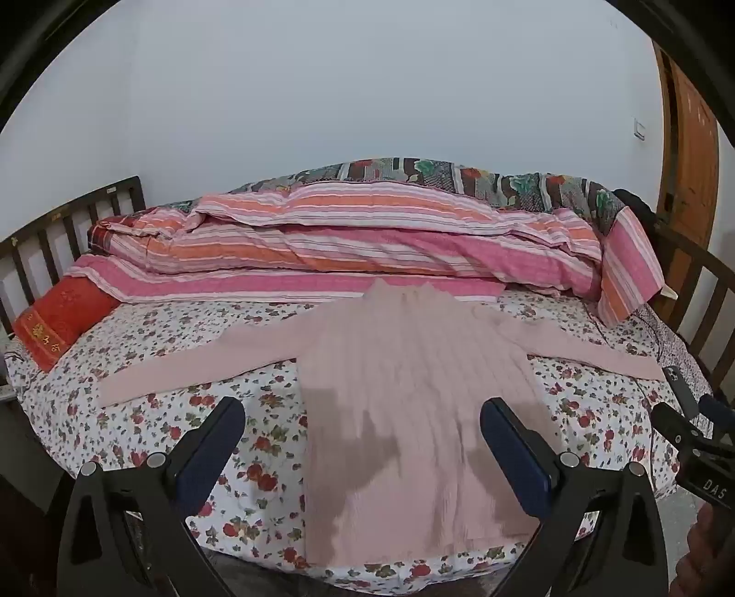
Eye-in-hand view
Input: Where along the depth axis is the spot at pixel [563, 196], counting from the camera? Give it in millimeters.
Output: 577 mm.
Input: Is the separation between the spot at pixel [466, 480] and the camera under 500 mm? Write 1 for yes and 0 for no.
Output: 1
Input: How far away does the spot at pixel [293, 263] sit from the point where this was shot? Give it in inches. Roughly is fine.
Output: 25 in.
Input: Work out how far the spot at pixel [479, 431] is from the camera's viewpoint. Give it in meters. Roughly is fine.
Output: 0.31 m.
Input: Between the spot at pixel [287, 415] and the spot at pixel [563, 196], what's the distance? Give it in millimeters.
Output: 832 mm.
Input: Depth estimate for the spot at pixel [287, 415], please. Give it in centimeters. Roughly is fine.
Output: 34 cm.
